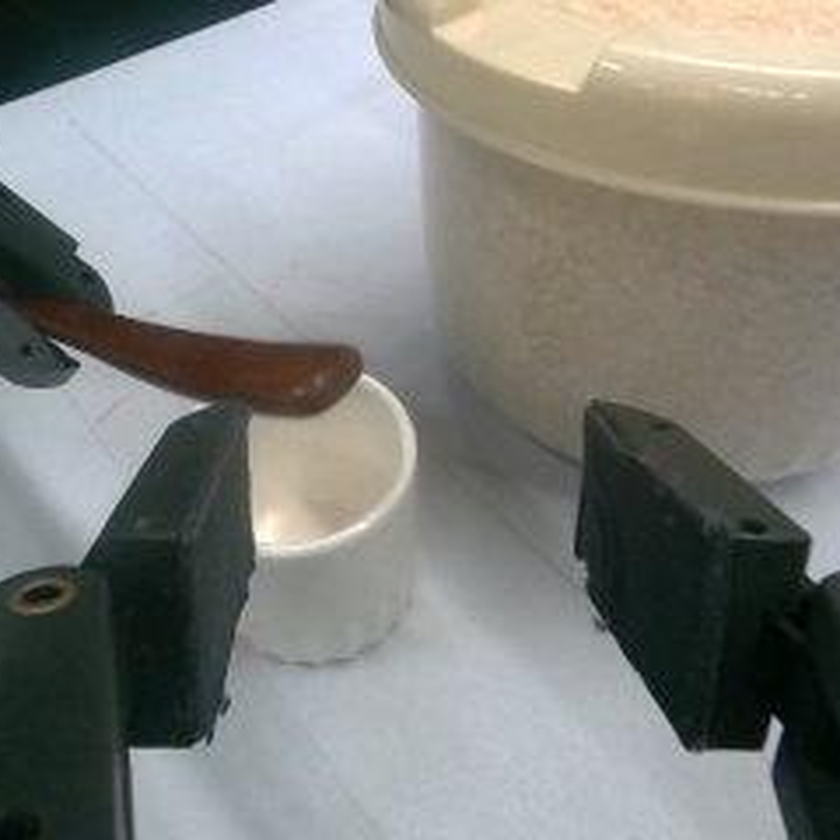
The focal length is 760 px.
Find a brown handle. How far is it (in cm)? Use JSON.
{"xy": [281, 376], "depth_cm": 13.5}
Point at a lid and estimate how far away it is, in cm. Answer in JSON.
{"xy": [796, 124], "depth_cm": 13.4}
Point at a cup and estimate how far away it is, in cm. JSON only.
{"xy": [330, 463], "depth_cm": 23.8}
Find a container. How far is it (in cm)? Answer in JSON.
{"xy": [750, 208], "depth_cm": 14.5}
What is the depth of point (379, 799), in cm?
20.3
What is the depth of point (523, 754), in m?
0.207
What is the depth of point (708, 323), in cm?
18.2
